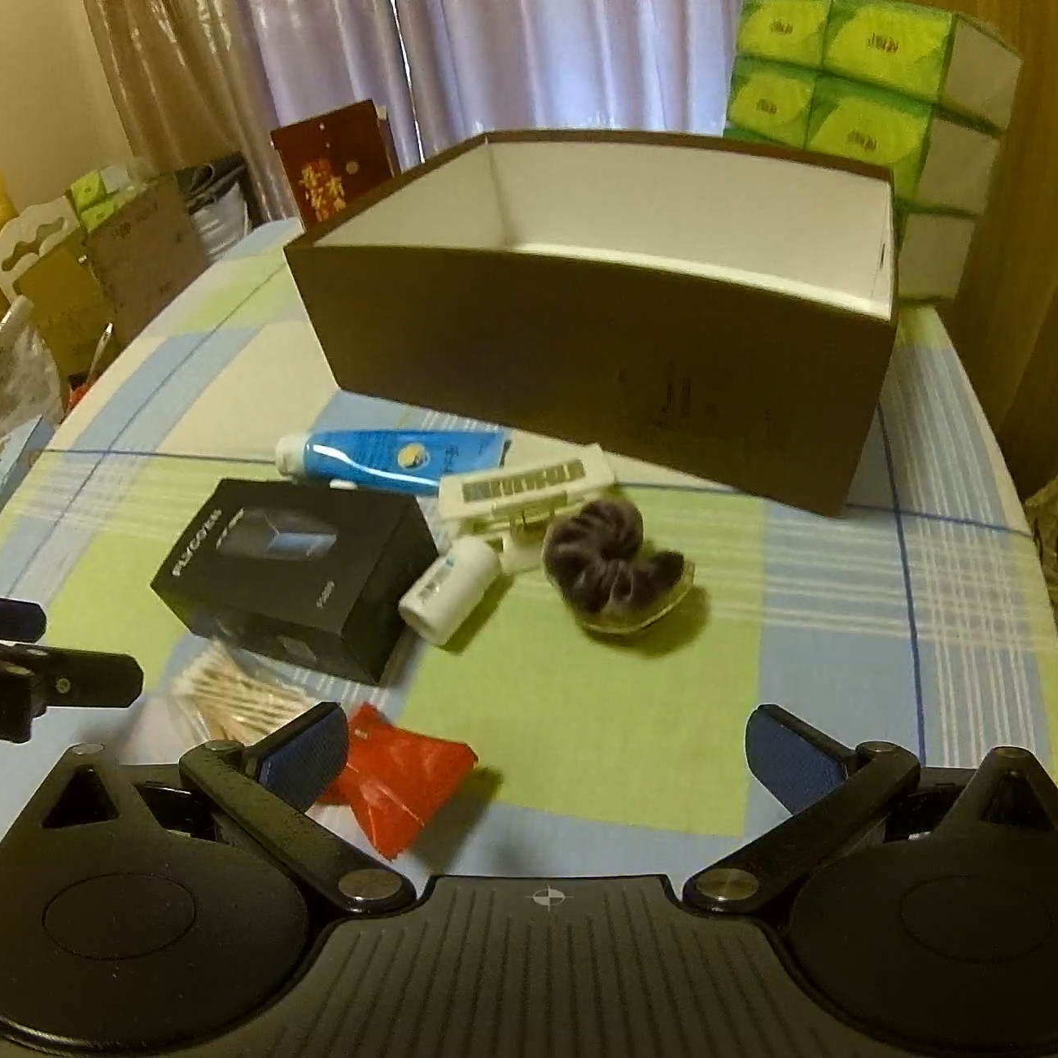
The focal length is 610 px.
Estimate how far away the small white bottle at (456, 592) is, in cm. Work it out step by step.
Real size ≈ 2.7 cm
Edge pixels: (428, 569), (474, 607)
Size in the image = sqrt((474 - 428)^2 + (607 - 569)^2) = 60 px
Depth = focal length * real size / size in the image = 610 * 2.7 / 60 = 27.4 cm
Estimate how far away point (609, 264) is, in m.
0.235
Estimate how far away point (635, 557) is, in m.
0.273
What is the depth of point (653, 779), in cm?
22.4
